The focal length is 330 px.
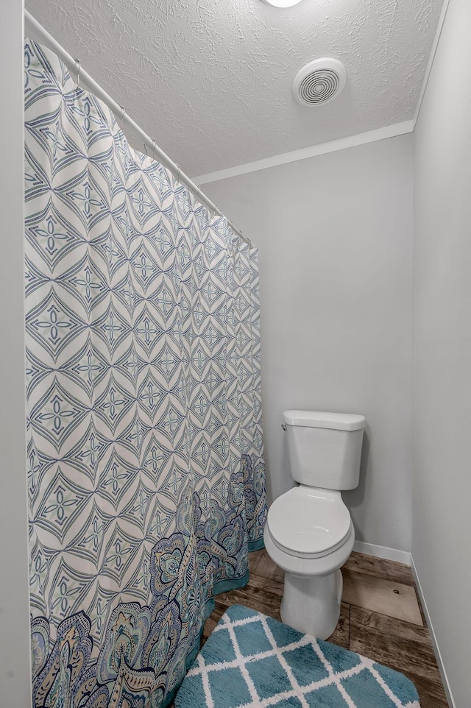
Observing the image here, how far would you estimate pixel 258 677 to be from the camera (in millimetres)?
1217

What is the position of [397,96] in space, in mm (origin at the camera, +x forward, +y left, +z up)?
(1584, -783, 1250)

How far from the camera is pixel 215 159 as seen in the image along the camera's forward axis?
6.88 ft

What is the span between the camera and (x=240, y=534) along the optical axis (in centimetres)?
167

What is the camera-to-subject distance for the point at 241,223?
7.20ft

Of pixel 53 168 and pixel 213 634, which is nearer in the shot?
pixel 53 168

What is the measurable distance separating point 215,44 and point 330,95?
588mm

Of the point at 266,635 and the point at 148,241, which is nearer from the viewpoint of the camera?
the point at 148,241

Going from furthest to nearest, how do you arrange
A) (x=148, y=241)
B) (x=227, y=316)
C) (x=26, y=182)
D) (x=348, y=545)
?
(x=227, y=316) > (x=348, y=545) > (x=148, y=241) > (x=26, y=182)

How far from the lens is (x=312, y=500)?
1.67m

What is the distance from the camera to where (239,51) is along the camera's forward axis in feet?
4.39

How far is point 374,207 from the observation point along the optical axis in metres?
1.85

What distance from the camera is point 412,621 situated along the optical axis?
1440 mm

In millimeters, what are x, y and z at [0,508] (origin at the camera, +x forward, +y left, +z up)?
(581, 418, -275)

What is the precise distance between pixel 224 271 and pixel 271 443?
1.14 m

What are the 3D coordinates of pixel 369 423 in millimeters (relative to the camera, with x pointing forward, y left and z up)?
(1873, -770, -399)

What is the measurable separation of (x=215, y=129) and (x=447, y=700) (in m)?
2.65

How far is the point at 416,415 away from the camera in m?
1.65

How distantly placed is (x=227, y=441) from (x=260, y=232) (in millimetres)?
1341

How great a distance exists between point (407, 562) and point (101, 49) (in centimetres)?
287

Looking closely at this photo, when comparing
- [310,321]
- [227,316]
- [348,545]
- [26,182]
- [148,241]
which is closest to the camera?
[26,182]

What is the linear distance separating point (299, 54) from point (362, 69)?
0.99ft

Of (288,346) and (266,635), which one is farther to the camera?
(288,346)
